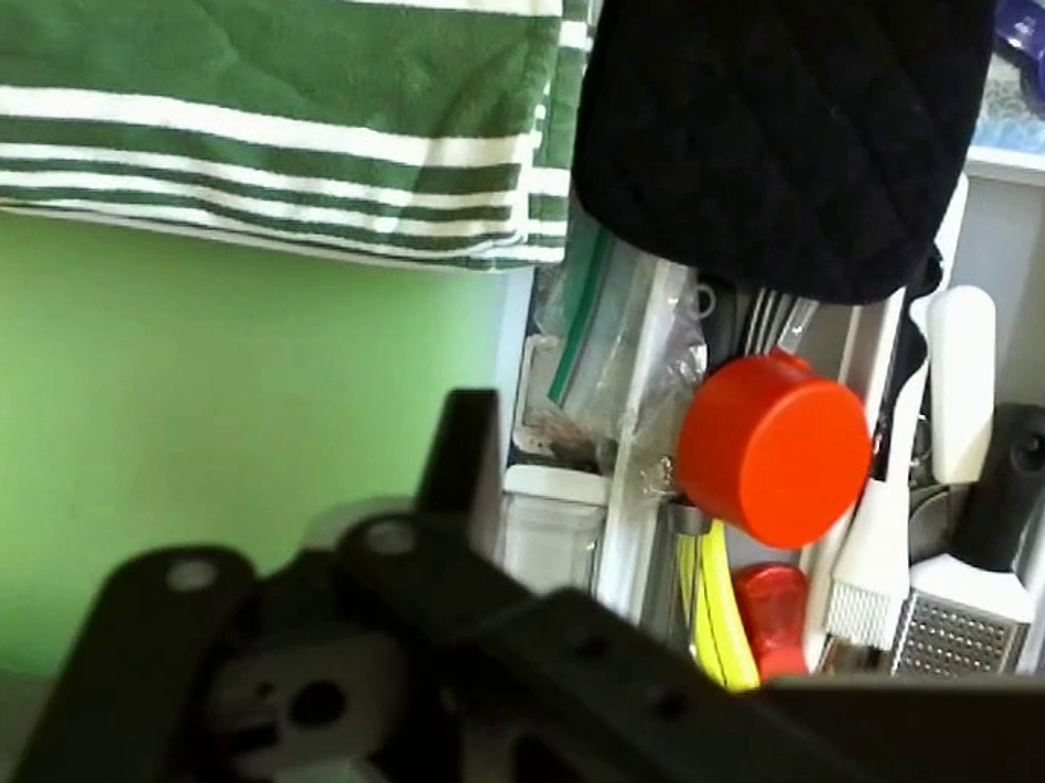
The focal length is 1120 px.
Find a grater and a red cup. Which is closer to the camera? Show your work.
Grater: at (962, 631), depth ≈ 59.2 cm
Red cup: at (771, 452), depth ≈ 51.8 cm
Comparison: 51.8 < 59.2
Answer: red cup
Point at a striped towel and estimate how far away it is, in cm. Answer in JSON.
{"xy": [196, 49], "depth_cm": 48.0}
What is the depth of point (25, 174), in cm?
48.7
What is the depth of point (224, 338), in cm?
59.1
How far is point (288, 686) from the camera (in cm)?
11.1
